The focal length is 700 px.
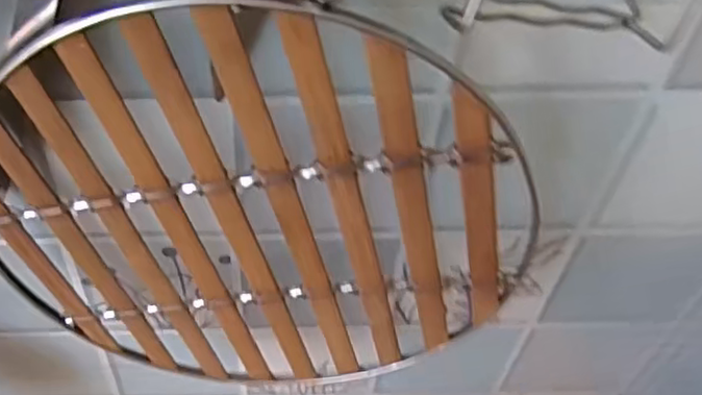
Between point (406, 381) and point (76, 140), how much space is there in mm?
387

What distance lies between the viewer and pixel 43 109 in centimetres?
28.0

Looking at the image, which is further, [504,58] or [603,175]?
[603,175]

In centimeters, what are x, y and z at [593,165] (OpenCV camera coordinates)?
(12.5, -1.6, 39.1)

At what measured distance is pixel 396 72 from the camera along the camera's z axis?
10.58 inches

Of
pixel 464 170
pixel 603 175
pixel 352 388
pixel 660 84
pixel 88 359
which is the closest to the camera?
pixel 464 170

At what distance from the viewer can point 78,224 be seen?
13.16 inches

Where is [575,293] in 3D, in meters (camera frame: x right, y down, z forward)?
(0.173, 0.077, 0.576)

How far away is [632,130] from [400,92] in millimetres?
157

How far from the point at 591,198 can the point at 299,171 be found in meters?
0.18

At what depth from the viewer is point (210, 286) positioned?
371mm

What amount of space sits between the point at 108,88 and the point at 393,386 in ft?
1.31

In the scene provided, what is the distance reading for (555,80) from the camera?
33.9 cm

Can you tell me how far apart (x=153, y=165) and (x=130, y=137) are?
19 millimetres

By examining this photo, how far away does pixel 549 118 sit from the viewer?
0.35 m

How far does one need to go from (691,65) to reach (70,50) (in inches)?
10.70

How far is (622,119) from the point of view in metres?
0.37

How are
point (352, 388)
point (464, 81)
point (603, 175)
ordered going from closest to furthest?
1. point (464, 81)
2. point (603, 175)
3. point (352, 388)

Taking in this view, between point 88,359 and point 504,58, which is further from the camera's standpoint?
point 88,359

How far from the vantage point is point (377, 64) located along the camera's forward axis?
26.7 centimetres

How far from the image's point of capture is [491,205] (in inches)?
12.65

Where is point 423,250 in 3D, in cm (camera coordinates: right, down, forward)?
(3.4, 2.6, 34.7)
